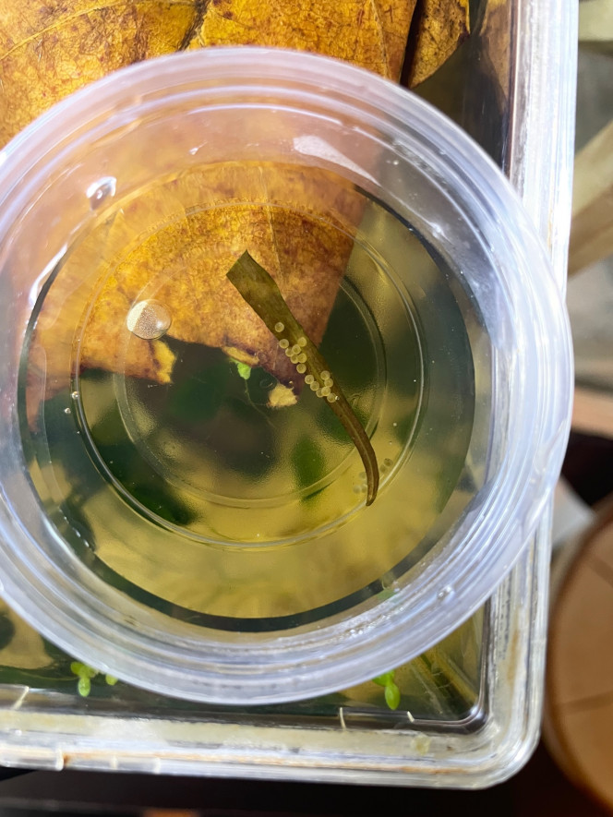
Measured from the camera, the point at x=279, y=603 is 10.9 cm away.
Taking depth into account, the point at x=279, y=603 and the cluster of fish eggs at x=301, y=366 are 2.8 cm apart.
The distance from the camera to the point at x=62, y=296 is 11.1 cm.
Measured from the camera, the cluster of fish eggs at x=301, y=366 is 11.3 cm away.
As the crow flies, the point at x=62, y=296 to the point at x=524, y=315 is 5.2 cm.
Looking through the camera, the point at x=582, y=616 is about 12.7 cm away.
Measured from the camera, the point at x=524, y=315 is 9.9 cm away.
